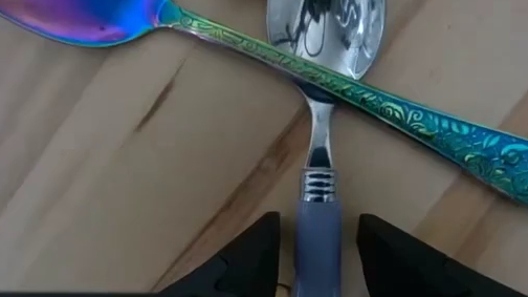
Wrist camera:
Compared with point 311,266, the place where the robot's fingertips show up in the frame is higher.
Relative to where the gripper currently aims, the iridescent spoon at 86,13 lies 7.0 centimetres left and 6.6 centimetres up.
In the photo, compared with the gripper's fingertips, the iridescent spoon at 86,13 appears higher.
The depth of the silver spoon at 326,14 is 9.2 centimetres.
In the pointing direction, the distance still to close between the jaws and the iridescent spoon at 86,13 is 0.9 centimetres.
